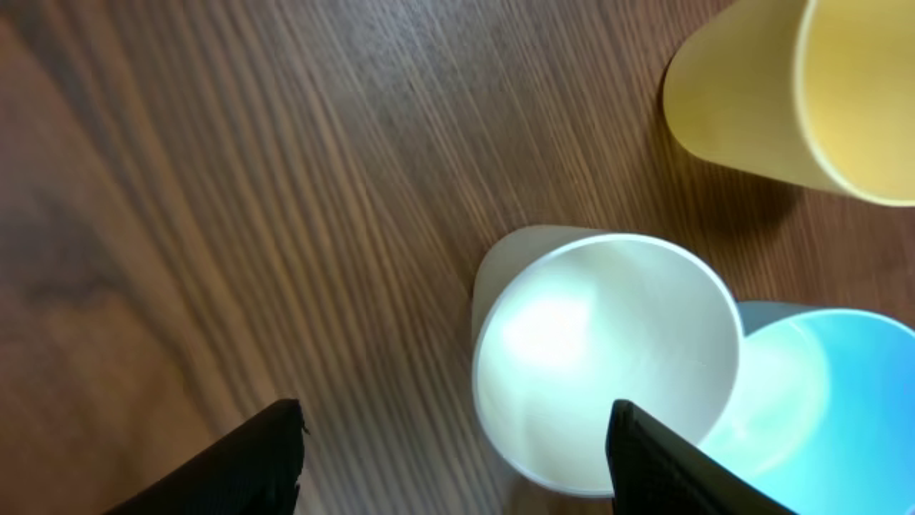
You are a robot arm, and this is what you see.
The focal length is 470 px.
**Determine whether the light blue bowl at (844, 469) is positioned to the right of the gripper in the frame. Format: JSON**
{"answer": true}

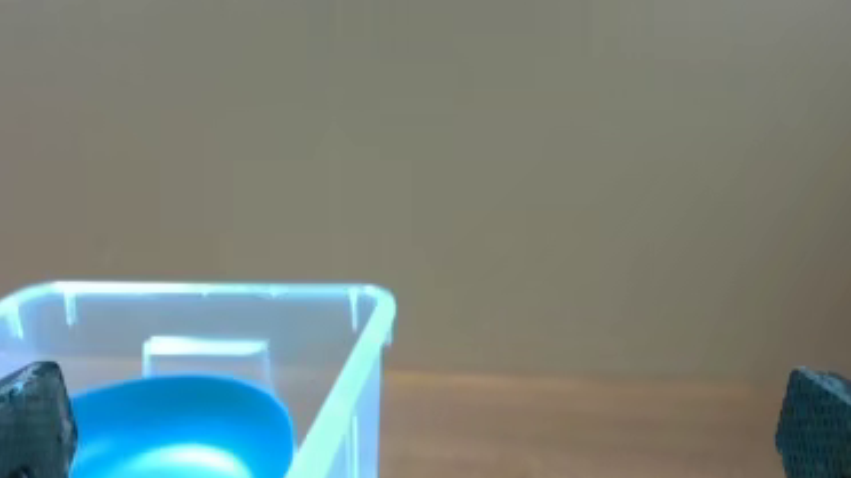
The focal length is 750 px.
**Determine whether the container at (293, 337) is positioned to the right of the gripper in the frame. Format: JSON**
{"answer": false}

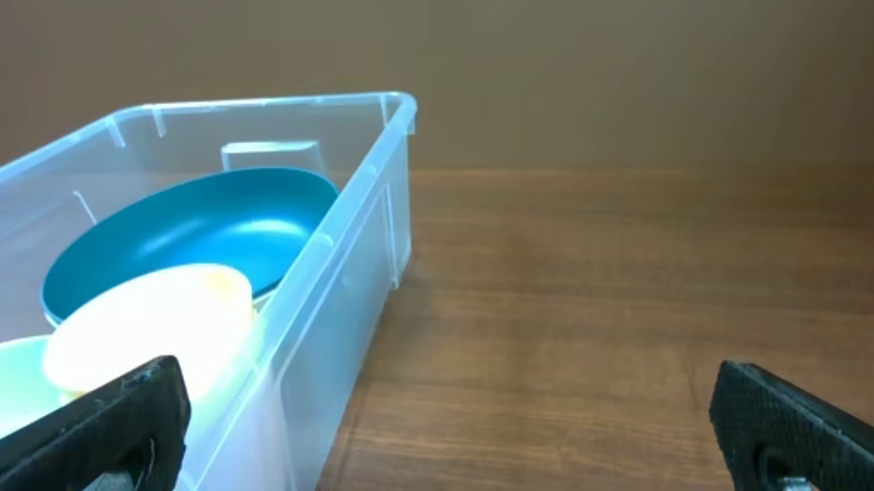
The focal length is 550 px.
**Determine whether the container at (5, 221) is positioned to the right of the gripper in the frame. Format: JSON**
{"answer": false}

